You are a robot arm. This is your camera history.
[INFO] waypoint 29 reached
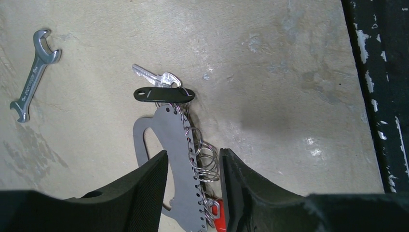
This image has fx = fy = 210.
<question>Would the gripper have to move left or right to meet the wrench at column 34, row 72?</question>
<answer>left</answer>
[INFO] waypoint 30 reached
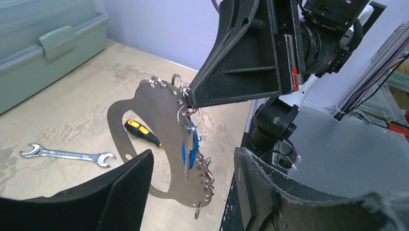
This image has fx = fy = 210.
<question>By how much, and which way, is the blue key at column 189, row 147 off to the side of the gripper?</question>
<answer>0.006 m to the left</answer>
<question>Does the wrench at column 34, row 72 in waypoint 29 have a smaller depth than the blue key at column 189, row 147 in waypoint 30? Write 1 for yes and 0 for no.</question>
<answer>0</answer>
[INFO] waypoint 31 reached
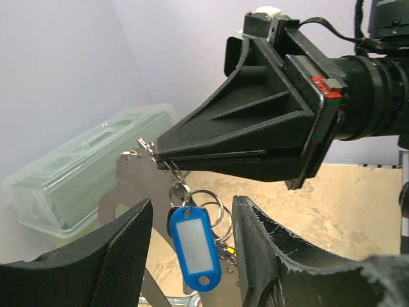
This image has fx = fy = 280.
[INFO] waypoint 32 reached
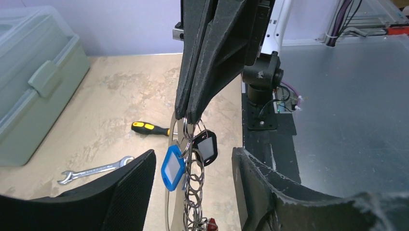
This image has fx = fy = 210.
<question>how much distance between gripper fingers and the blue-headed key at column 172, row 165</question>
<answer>0.023 m</answer>
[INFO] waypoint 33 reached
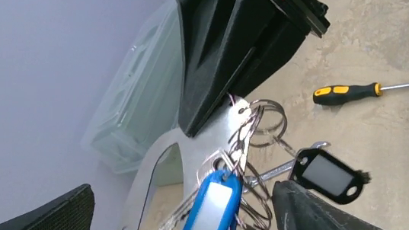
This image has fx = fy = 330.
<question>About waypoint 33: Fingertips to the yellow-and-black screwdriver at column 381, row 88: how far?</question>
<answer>0.407 m</answer>
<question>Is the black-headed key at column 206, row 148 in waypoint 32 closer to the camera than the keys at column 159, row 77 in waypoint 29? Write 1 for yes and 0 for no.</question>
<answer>1</answer>
